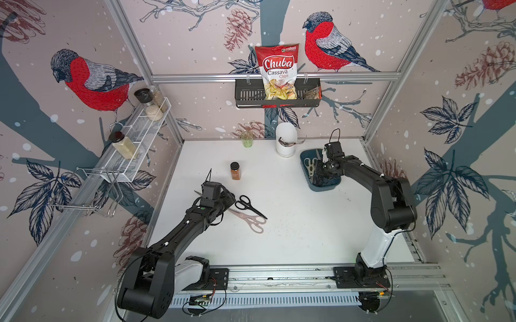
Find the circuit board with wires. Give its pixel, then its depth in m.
(216, 299), 0.711 m
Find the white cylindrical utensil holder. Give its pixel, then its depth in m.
(287, 131), 1.071 m
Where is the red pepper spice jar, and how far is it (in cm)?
(235, 165), 97.6 cm
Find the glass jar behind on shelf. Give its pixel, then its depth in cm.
(162, 105), 88.0 cm
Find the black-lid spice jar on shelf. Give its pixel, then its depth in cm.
(153, 112), 84.0 cm
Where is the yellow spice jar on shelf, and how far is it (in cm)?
(125, 146), 67.5 cm
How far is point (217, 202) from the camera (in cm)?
74.5
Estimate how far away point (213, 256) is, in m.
0.81
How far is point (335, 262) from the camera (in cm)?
79.2
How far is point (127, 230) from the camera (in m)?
0.81
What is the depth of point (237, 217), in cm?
90.9
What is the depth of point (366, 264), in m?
0.64
